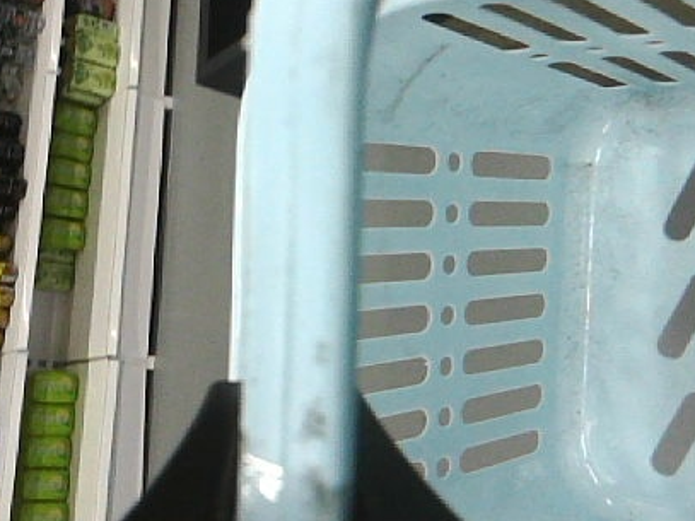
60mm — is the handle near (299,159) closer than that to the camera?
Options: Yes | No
No
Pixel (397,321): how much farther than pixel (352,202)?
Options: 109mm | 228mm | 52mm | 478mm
228mm
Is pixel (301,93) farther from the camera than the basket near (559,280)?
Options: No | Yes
No
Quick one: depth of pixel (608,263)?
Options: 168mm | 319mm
319mm
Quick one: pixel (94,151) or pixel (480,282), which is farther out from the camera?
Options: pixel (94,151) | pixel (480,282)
pixel (94,151)
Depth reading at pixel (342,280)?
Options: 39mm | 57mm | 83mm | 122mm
83mm
